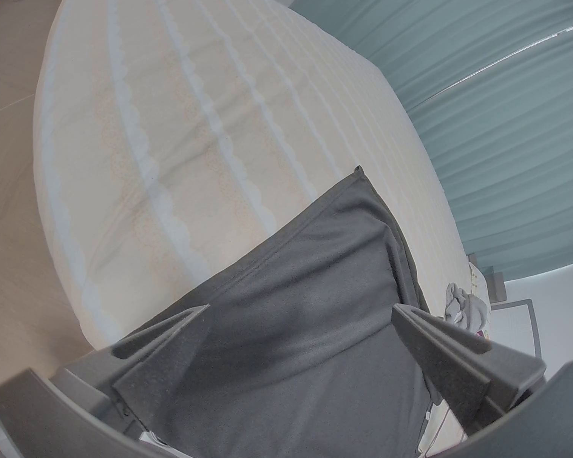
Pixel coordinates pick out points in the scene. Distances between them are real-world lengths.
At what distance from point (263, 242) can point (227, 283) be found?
0.05 m

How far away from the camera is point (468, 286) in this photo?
846mm

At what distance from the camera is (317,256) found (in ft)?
0.69

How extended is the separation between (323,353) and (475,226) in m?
1.81

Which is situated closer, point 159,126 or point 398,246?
point 159,126

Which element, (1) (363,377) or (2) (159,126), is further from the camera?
(1) (363,377)

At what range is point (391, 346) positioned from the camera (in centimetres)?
25.7

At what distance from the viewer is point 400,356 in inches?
10.48

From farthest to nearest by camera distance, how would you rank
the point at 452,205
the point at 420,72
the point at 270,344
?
the point at 452,205, the point at 420,72, the point at 270,344

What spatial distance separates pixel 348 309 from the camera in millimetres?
223

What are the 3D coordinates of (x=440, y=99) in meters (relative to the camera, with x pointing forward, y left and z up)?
(0.975, -1.099, 0.922)

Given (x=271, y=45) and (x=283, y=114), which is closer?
(x=283, y=114)

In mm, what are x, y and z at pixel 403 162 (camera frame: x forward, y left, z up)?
(522, -360, 205)

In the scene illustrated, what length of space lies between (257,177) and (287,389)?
0.21 m

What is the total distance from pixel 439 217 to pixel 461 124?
97.0 centimetres

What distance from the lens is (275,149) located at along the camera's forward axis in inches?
8.63

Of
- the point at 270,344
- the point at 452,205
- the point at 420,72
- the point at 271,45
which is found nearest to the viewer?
the point at 270,344

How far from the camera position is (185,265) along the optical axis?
138mm

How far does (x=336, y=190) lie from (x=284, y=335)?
0.19 meters

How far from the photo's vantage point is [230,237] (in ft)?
0.54

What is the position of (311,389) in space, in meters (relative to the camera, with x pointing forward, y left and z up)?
(0.165, -0.022, -0.161)

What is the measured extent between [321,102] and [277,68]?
0.10 metres

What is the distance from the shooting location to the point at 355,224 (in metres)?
0.26
